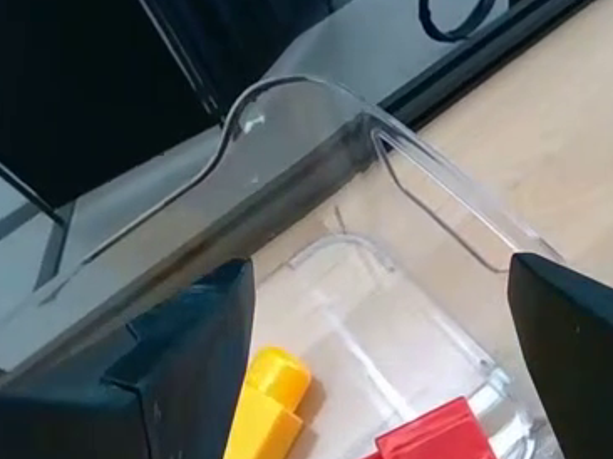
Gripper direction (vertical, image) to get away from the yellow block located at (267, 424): up.
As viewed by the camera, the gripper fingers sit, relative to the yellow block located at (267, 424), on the right.
